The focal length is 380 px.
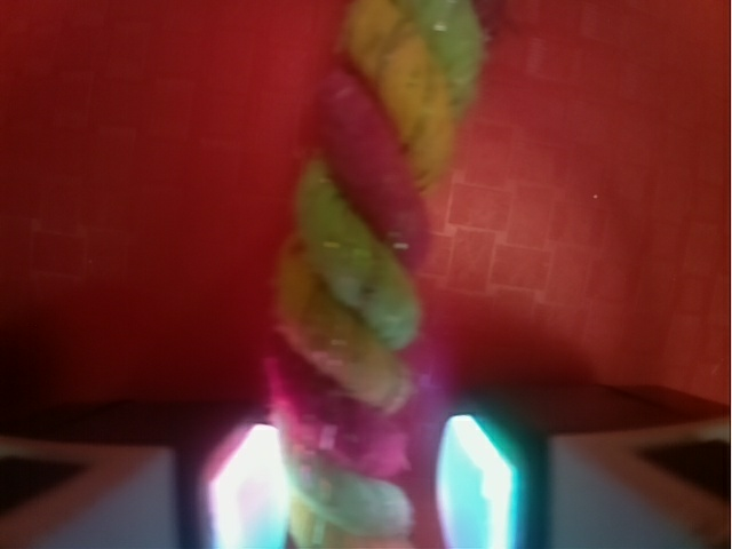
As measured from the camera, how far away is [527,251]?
0.200 feet

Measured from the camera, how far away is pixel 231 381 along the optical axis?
0.062m

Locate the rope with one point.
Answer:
[353, 263]

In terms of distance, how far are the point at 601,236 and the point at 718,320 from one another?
1.23 inches

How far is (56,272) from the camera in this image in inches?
2.32

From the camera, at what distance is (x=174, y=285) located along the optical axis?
2.36 inches

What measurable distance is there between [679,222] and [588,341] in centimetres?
2.7

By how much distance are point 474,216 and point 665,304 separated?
0.128 feet

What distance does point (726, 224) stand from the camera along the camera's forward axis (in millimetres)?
62

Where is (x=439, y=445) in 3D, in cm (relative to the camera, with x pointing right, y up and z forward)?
(1.6, -2.8, 6.3)

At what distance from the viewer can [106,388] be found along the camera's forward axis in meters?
0.062

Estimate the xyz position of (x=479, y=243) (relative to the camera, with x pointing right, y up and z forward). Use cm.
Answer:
(2.1, 0.6, 6.1)

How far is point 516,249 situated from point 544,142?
0.059ft

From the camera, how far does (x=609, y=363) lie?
6.4 cm

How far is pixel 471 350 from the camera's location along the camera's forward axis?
0.062 metres
